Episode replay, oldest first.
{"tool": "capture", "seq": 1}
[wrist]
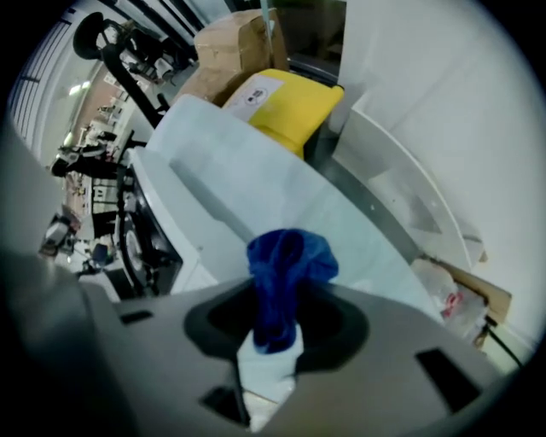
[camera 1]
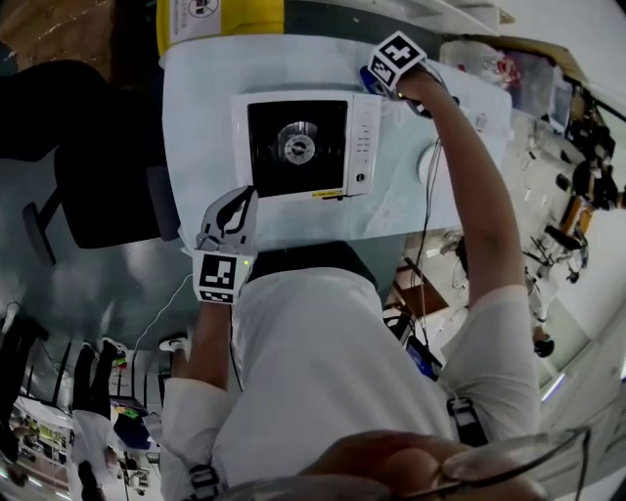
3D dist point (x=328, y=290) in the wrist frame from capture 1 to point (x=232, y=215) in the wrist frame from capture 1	157 millimeters
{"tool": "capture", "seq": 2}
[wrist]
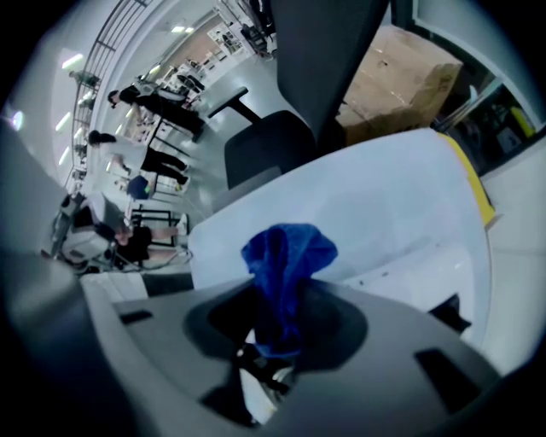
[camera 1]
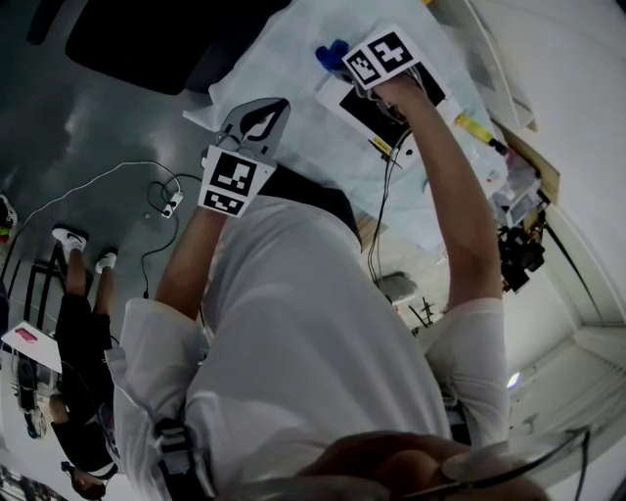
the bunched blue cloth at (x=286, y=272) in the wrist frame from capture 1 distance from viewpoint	93 millimeters
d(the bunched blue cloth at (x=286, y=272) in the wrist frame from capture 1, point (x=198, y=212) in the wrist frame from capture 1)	131 millimeters
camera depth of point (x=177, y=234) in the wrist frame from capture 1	113 millimeters
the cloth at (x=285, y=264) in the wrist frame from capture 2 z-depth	84 millimeters
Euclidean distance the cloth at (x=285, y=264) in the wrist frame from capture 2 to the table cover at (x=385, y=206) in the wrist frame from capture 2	152 millimeters
